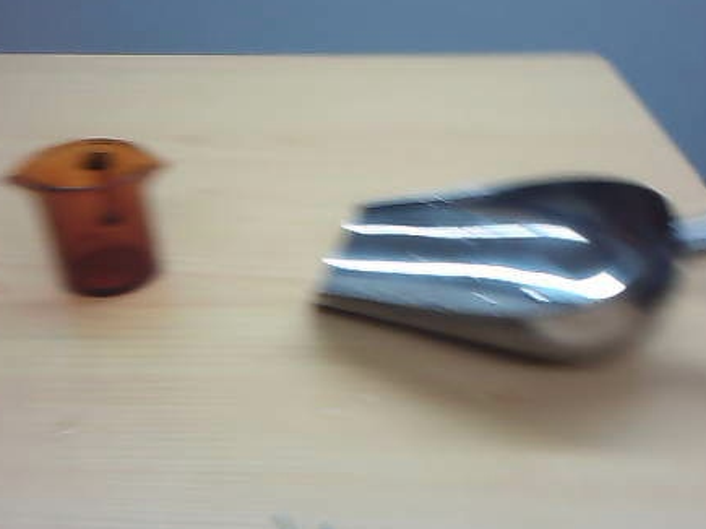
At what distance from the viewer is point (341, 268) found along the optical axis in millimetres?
376

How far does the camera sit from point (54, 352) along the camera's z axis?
33.9 centimetres

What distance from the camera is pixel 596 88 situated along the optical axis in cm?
62.1

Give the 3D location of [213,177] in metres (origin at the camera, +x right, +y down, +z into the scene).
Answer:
(-0.091, -0.057, 0.484)

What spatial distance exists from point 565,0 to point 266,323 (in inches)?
62.15

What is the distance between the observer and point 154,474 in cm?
28.0

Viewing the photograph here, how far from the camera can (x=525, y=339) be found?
0.306 metres

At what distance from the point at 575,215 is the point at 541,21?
4.908 ft

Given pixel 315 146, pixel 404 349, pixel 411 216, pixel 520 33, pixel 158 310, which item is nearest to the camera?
pixel 404 349

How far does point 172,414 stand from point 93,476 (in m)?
0.039

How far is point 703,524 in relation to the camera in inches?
10.19

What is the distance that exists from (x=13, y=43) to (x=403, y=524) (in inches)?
68.44

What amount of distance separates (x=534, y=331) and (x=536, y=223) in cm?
9.5

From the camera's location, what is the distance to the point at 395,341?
13.54 inches

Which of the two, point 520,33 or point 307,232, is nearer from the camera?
point 307,232

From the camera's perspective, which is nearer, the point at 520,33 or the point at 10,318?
the point at 10,318

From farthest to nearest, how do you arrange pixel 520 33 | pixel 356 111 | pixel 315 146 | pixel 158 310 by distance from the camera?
pixel 520 33 > pixel 356 111 > pixel 315 146 > pixel 158 310

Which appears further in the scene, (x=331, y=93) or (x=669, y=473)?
(x=331, y=93)

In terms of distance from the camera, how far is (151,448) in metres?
0.290

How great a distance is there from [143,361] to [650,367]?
0.744 ft

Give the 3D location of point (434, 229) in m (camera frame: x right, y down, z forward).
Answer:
(0.043, -0.018, 0.385)

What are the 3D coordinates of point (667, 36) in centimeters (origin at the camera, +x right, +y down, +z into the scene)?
(75.4, -54.7, 175.2)

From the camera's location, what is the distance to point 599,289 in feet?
1.084
